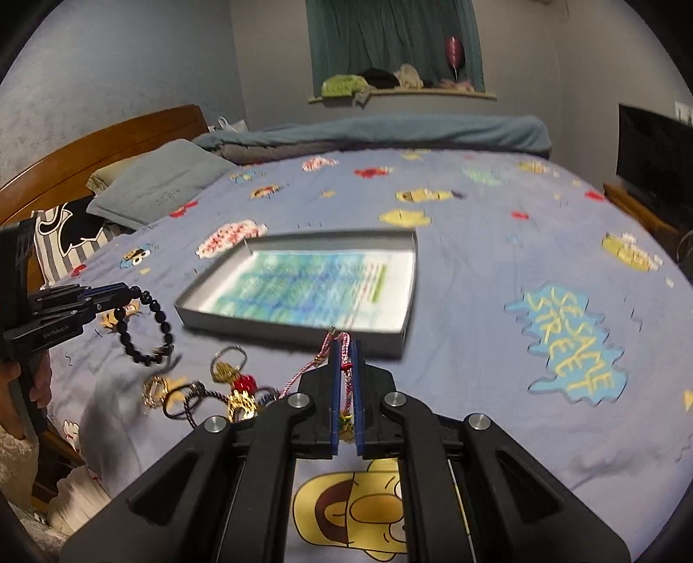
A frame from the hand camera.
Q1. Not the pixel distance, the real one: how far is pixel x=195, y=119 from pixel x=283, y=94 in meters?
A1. 0.918 m

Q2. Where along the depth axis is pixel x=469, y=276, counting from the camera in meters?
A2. 0.304 m

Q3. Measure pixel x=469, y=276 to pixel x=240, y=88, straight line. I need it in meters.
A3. 2.701 m

